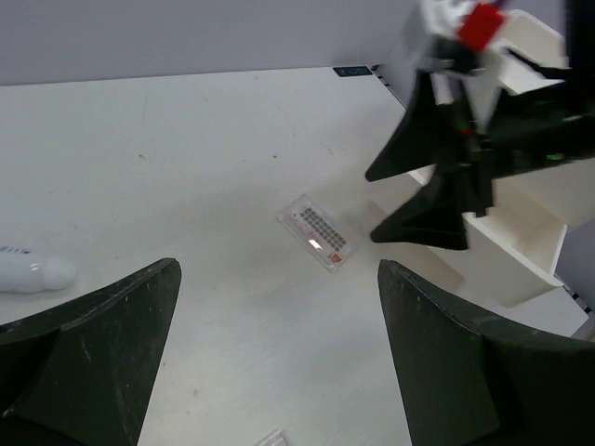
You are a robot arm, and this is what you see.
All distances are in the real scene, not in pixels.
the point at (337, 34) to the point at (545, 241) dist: 559 millimeters.
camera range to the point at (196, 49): 623 millimeters.
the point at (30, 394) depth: 67 millimeters.
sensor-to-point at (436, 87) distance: 292 millimeters.
